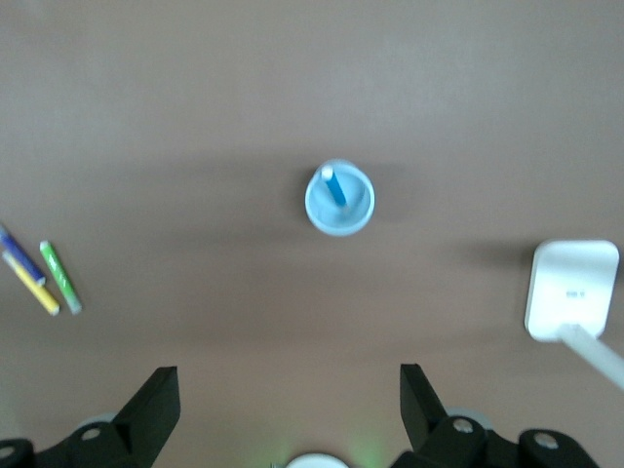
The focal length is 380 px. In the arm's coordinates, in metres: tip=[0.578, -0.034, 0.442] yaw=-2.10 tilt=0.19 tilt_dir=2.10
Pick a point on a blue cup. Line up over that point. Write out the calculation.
Blue cup: pixel (334, 219)
Spot straight below the gripper: (330, 196)
Offset right in the image: about 0.008 m
Offset up in the image: about -0.028 m
Image right, in the arm's axes = (cos(yaw), sin(yaw)) = (cos(-2.10), sin(-2.10)) = (-0.505, -0.863)
Image up, in the arm's axes = (-sin(yaw), cos(yaw)) = (0.863, -0.505)
Move = offset right * image right + offset up * image up = 0.008 * (-0.505, -0.863) + (-0.028) * (0.863, -0.505) = (-0.028, 0.007) m
New position = tip + move = (0.578, -0.034) + (-0.028, 0.007) = (0.550, -0.027) m
Length of the move = sqrt((-0.028)^2 + 0.007^2) = 0.029 m
Lined up to begin with (within 0.02 m)? 0.029 >= 0.02, so no
